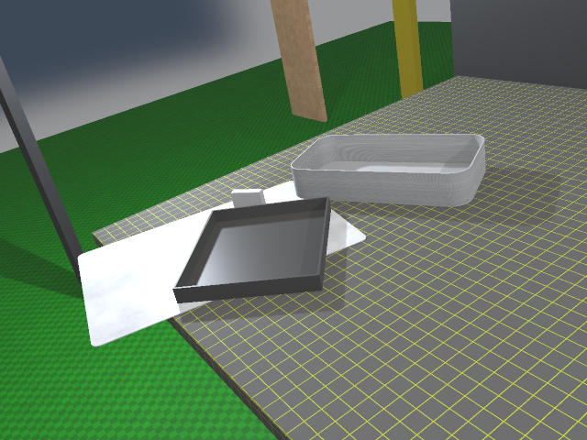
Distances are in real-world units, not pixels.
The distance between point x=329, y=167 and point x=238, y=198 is 0.223 meters.
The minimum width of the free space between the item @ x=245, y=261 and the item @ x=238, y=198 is 0.020 meters.
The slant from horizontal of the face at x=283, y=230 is 0 degrees.
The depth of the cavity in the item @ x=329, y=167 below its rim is 0.058 meters.
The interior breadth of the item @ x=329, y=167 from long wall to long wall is 0.165 meters.
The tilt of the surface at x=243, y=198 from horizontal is 90 degrees.
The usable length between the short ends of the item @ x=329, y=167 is 0.326 meters.
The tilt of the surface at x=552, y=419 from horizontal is 0 degrees.
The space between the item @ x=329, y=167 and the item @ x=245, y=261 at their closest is 0.033 meters.
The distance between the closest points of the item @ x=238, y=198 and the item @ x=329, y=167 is 0.065 meters.
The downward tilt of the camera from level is 27 degrees.
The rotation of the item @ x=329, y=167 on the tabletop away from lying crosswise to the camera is 27 degrees.
